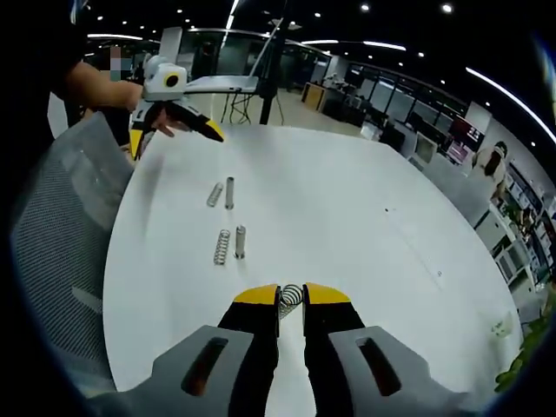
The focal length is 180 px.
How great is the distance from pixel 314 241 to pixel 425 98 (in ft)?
18.963

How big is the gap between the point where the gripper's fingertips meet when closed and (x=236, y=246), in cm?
11.9

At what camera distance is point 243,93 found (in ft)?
1.520

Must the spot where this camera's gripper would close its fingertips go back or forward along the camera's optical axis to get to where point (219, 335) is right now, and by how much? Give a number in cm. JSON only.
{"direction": "back", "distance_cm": 7.3}

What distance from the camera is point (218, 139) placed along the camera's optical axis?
29.2 cm

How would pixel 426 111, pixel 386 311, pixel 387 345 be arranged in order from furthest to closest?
pixel 426 111 > pixel 386 311 > pixel 387 345

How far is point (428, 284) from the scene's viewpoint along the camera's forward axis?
0.877 feet

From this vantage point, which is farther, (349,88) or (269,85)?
(349,88)

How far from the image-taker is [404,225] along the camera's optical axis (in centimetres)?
39.6

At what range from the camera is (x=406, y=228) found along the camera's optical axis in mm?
389

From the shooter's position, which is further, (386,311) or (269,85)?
(269,85)

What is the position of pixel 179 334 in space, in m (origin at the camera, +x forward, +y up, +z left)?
(0.142, -0.143, 0.118)

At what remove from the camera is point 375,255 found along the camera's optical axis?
0.301 meters

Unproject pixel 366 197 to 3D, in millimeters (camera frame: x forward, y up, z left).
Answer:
(443, 21, -208)

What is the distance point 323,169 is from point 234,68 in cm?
543.1

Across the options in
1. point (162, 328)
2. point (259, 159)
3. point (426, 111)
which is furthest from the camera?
point (426, 111)

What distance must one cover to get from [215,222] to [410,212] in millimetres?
509

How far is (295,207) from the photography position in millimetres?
350

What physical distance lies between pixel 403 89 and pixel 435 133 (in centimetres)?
186.8

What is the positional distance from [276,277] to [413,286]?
0.858 ft

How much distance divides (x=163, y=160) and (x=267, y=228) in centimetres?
30.9

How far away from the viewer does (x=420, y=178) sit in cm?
74.0

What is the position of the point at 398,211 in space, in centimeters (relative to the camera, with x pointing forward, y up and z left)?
(43.6, -1.6, -30.8)

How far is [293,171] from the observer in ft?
1.465

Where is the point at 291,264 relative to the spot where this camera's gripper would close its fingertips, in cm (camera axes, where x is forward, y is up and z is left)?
(12.9, -2.2, -0.5)

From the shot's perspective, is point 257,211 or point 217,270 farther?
point 257,211

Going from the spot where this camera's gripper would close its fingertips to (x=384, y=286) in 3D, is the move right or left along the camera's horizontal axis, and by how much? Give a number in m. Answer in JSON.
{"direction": "right", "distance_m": 0.160}
